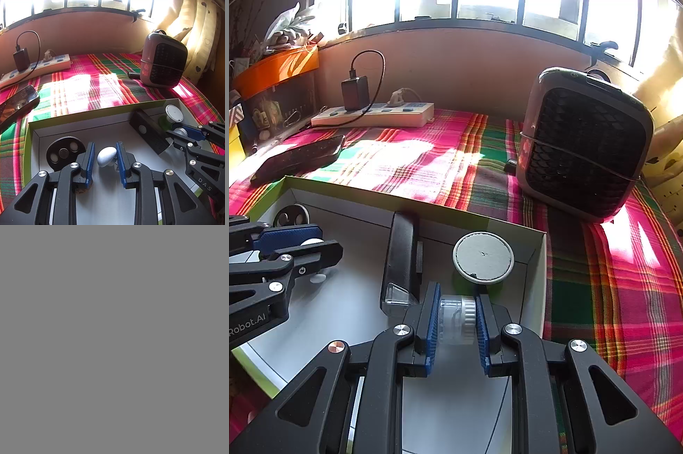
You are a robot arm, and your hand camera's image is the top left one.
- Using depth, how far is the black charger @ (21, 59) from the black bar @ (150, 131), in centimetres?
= 35.9
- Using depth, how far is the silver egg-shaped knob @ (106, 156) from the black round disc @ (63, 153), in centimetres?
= 4.5
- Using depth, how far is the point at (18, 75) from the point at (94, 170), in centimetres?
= 31.8
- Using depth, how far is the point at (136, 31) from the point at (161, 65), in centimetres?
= 36.0
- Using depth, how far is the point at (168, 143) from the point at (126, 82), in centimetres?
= 16.9
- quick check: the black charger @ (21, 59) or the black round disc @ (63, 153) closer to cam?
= black round disc
